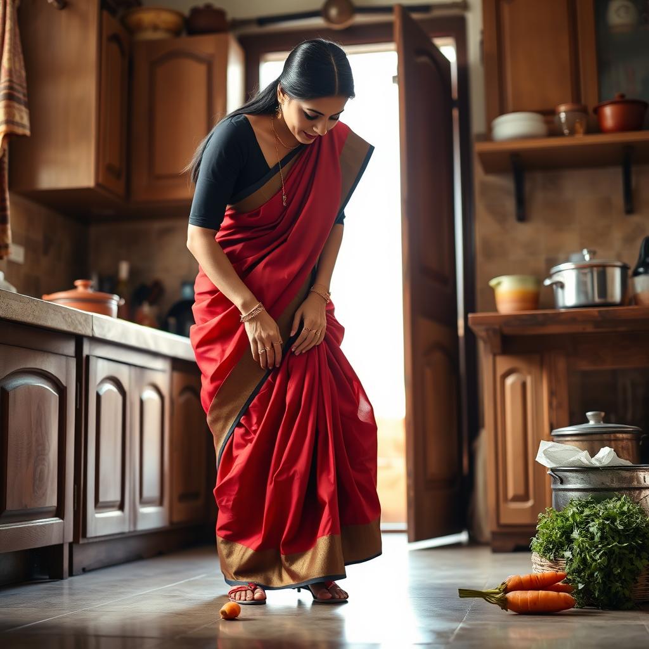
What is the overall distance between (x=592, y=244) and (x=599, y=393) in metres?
0.63

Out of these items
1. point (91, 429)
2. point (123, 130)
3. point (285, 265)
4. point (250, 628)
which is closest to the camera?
point (250, 628)

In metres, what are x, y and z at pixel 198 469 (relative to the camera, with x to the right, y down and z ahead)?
(-0.50, 0.58, 3.58)

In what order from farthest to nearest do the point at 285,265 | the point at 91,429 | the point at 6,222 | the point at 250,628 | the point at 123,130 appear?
1. the point at 123,130
2. the point at 6,222
3. the point at 91,429
4. the point at 285,265
5. the point at 250,628

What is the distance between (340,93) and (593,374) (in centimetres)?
208

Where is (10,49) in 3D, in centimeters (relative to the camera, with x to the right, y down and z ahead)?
(-119, -104, 340)

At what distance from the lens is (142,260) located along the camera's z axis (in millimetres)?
4176

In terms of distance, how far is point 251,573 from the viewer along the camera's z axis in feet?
6.68

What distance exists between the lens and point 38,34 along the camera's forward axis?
12.1 feet

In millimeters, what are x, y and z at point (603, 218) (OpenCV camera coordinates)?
(1175, -447, 3770)

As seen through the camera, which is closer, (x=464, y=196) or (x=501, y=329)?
(x=501, y=329)

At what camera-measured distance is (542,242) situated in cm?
380

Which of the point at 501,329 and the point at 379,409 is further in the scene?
the point at 379,409

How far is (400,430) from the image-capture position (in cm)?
406

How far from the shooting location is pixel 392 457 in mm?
4094

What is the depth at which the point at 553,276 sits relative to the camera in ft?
10.5

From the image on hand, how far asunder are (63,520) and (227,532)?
0.76m

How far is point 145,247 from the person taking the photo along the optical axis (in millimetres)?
4184

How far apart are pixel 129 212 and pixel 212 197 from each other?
2.08 meters

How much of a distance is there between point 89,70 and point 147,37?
0.47 metres

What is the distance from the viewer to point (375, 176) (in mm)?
4137

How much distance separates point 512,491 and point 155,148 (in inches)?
82.5

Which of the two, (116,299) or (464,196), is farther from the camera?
(464,196)
